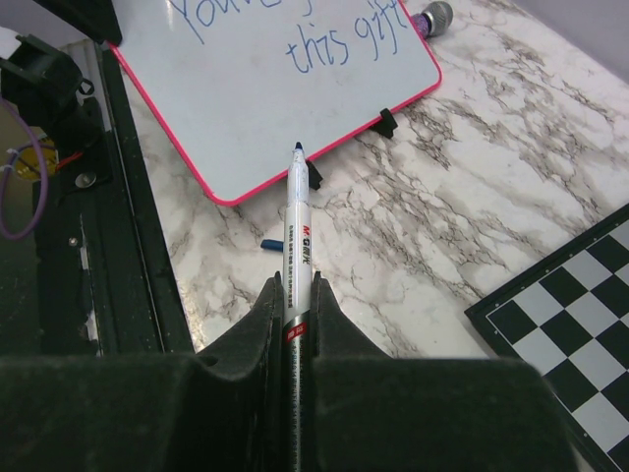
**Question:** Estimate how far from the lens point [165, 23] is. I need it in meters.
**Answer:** Approximately 0.43 metres.

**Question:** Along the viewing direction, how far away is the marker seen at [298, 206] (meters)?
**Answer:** Looks like 0.14 metres.

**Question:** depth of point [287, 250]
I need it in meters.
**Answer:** Estimated at 0.13 metres.

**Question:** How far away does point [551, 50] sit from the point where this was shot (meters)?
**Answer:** The camera is 0.63 metres from point [551, 50].

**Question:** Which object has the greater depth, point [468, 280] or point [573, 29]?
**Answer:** The farther one is point [573, 29].

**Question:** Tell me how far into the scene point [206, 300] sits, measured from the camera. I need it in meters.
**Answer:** Maybe 0.44 metres.

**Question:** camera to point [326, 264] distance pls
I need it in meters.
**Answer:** Maybe 0.46 metres.

